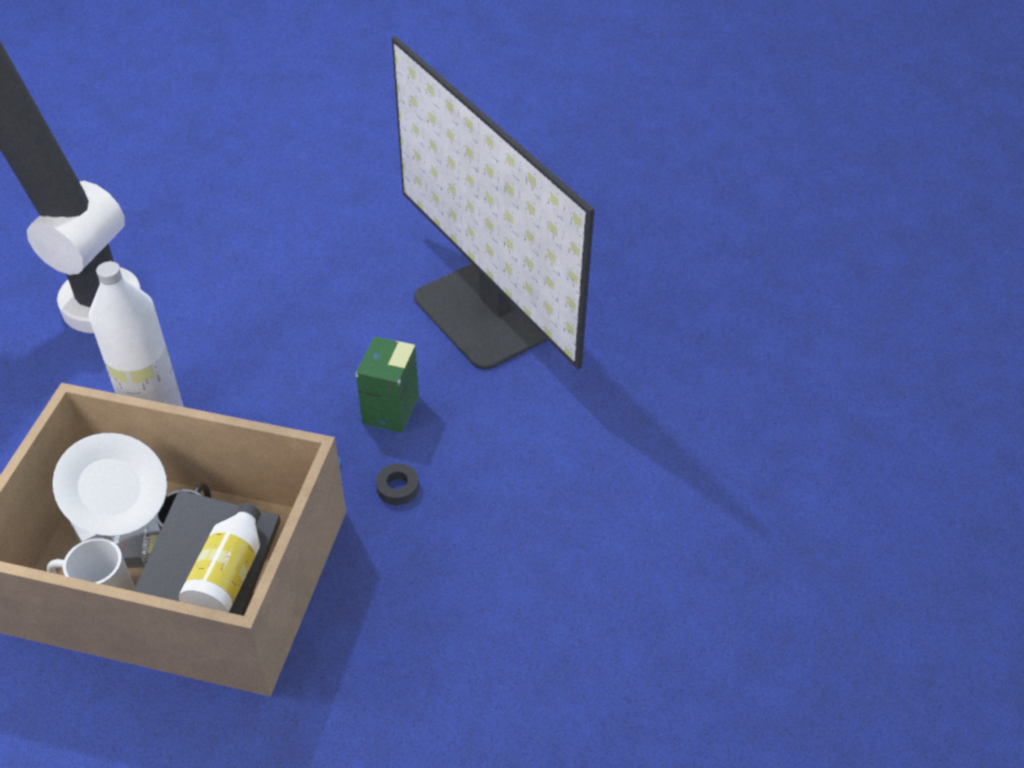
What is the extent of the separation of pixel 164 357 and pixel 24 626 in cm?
41.7

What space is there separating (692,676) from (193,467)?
29.80 inches

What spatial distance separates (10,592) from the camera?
1507mm

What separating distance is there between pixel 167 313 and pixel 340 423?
0.390m

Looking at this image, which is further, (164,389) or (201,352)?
(201,352)

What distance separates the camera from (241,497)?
5.761 feet

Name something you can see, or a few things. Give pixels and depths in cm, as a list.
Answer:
- bottle (224,561): 148.1 cm
- monitor (491,224): 184.6 cm

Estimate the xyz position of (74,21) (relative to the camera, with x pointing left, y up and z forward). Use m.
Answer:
(0.942, 0.781, 2.597)

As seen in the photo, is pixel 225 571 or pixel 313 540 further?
pixel 313 540

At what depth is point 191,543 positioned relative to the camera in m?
1.565

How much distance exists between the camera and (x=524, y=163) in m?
1.676

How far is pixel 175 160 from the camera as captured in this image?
2282 mm

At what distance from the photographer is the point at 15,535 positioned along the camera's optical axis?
160.7 centimetres

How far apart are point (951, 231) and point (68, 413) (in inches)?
60.07

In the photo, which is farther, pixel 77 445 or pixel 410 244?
pixel 410 244

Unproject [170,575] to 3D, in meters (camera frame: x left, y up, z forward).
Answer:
(0.436, -0.244, 1.538)

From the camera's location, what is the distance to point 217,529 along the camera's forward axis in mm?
1517

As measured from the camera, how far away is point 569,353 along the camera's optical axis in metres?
1.814
